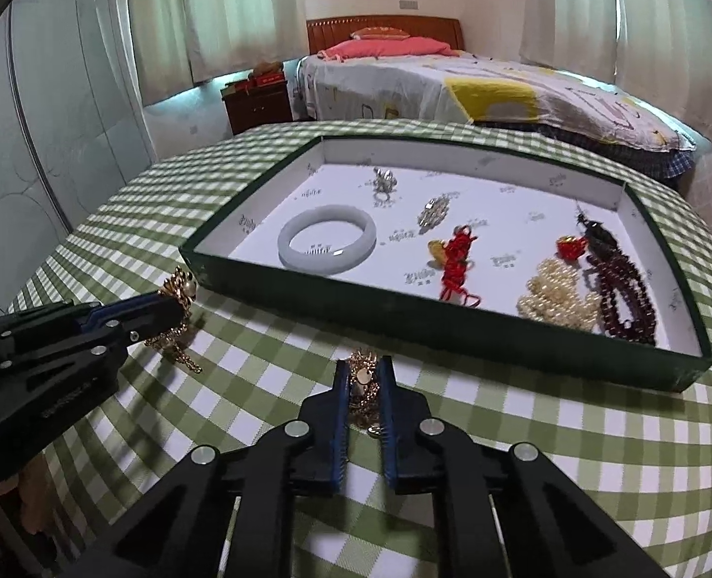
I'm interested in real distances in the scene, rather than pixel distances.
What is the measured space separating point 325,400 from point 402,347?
0.221 feet

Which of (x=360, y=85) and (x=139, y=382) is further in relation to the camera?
(x=360, y=85)

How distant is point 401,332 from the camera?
5.69 inches

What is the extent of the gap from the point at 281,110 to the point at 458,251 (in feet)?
7.104

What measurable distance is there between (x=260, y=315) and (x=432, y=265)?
10.9cm

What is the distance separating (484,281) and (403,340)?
0.065 meters

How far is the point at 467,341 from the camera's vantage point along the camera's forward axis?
0.130 metres

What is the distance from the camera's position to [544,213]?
0.712 ft

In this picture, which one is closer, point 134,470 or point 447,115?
point 134,470

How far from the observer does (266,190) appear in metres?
0.245

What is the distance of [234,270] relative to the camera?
0.161m

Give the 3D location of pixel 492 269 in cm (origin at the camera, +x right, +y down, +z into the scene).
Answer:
(8.5, -1.2, 17.8)

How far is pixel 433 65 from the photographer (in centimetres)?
64.1

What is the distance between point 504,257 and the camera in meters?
0.185

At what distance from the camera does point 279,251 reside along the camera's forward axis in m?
0.204

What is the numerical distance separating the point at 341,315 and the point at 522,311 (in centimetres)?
9.9

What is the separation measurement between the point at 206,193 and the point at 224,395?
0.891ft

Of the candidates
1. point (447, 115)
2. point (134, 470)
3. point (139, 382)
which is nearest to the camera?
point (134, 470)

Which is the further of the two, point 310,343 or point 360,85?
point 360,85

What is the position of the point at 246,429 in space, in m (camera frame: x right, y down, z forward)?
(-0.051, 0.065, 0.124)

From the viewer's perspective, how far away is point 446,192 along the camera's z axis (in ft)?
0.820

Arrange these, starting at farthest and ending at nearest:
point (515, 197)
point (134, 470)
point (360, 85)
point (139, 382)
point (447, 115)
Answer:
1. point (360, 85)
2. point (447, 115)
3. point (515, 197)
4. point (139, 382)
5. point (134, 470)

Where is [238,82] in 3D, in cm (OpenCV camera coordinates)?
(-81.3, -142.8, 163.5)
